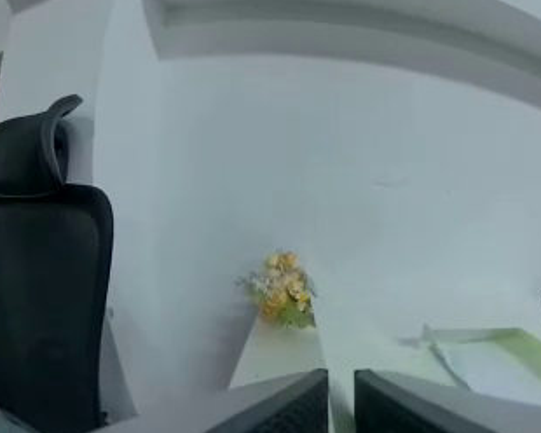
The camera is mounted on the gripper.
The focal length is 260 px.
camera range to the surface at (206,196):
65.1 cm.
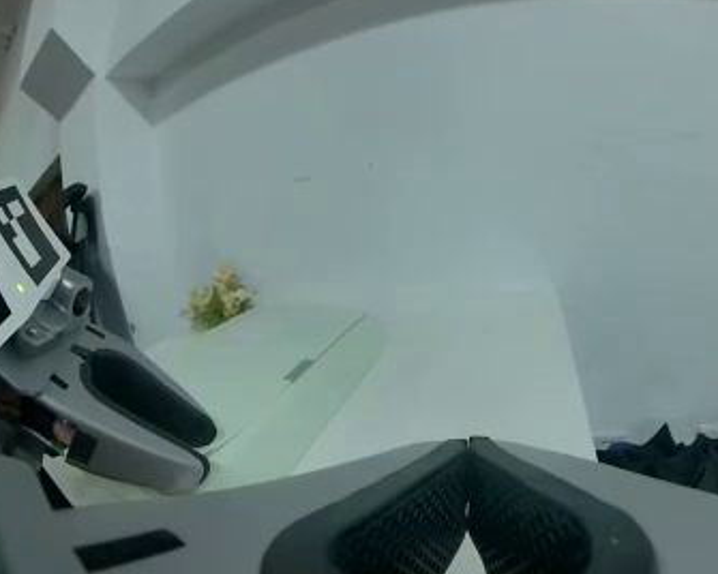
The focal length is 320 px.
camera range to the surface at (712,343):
38.0 cm.
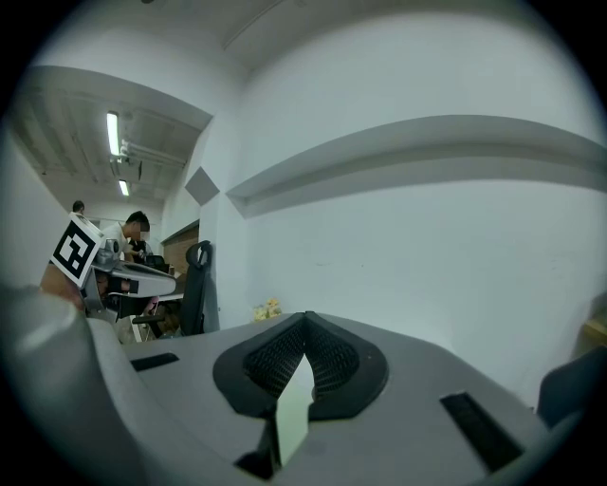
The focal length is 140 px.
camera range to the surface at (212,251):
79.1 cm.
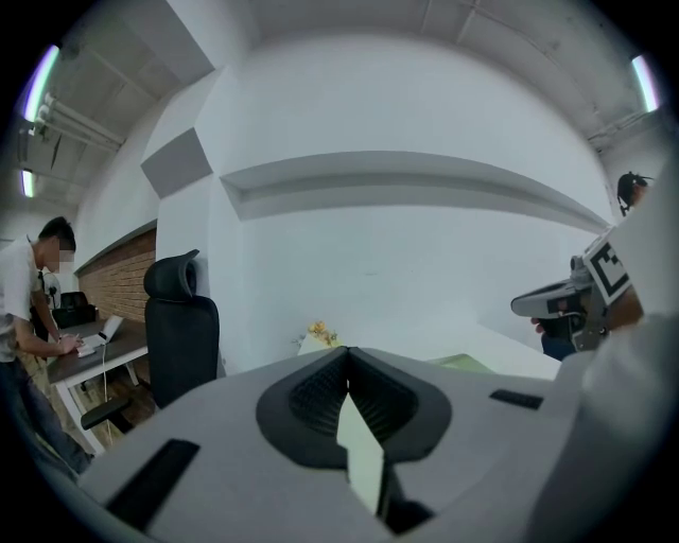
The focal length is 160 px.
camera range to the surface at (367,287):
63.9 cm.
